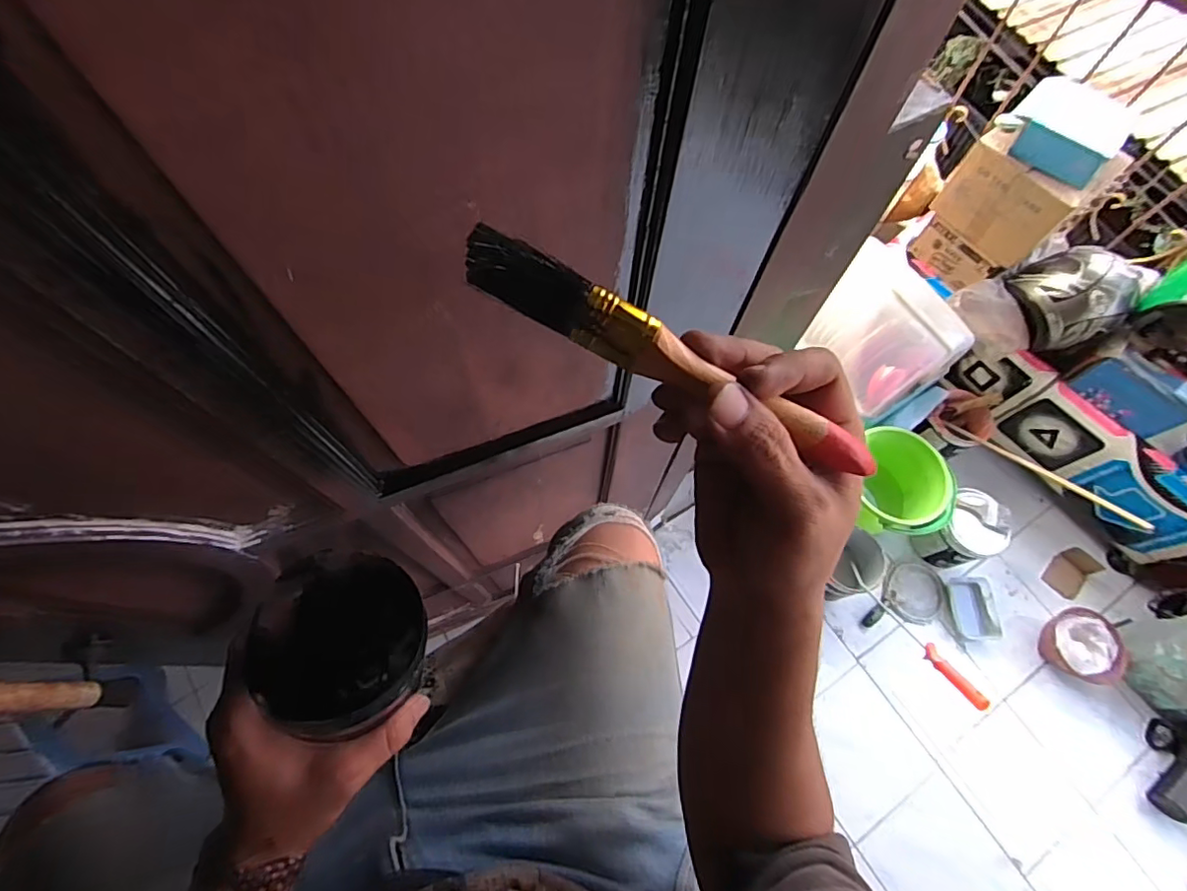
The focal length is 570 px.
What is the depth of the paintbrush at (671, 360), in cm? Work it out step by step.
Opposite edges: (466, 245), (869, 475)
Actual span across the view ≈ 17.1 cm
Apparent span = √((869 − 466)² + (475 − 245)²) = 464 px
Distance from the camera = focal length × actual span ÷ apparent span = 570 × 17.1 ÷ 464 = 21.0 cm
